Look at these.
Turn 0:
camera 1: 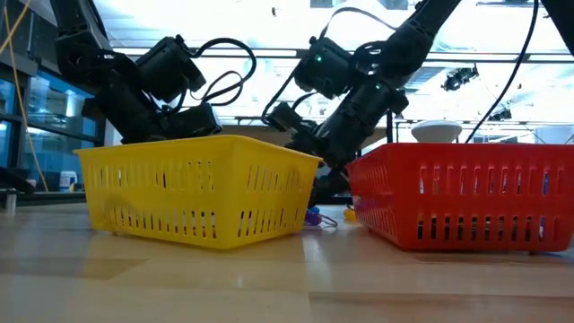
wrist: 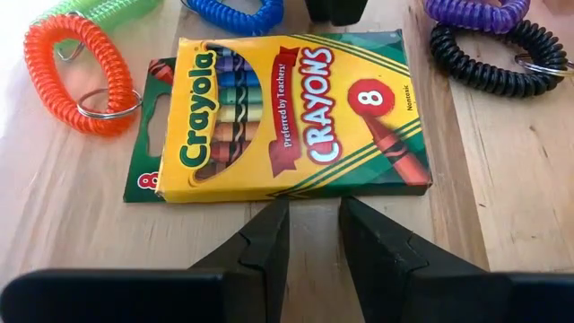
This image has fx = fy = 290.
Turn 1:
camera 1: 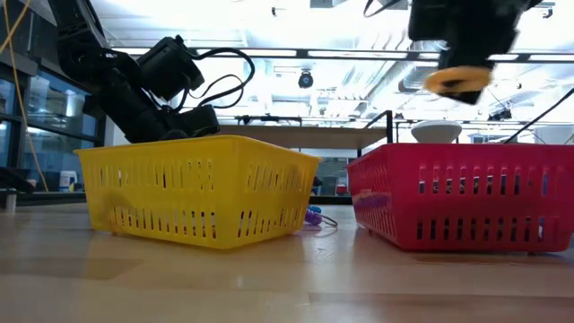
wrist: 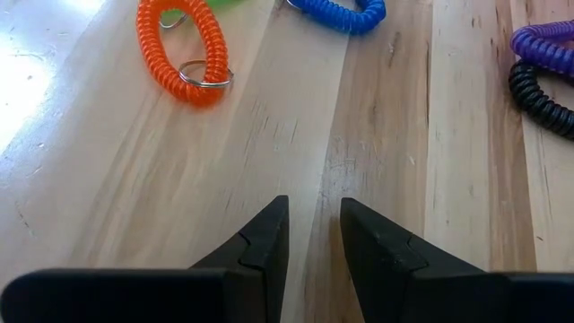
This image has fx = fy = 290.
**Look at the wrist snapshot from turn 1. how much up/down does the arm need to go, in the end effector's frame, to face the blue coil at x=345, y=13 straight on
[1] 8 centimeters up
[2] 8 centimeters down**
1

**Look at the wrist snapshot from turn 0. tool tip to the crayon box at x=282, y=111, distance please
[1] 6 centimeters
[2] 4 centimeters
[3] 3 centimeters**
2

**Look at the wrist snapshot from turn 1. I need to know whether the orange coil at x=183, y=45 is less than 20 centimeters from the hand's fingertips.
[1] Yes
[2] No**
1

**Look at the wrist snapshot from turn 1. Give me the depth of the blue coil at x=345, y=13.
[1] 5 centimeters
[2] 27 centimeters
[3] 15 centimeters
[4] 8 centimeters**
3

